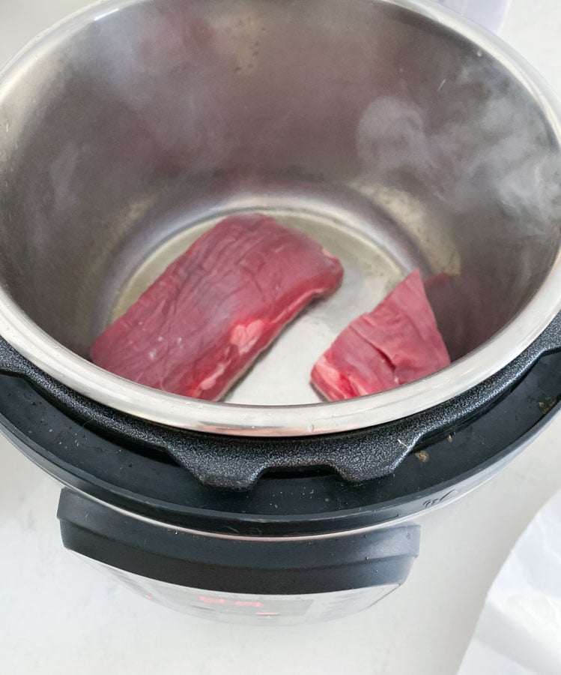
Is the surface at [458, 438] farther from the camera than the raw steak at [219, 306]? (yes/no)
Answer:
No.
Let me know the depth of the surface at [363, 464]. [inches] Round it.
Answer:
14 inches.
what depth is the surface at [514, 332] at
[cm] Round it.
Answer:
36 centimetres.
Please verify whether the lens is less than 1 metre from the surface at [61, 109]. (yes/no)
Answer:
Yes.
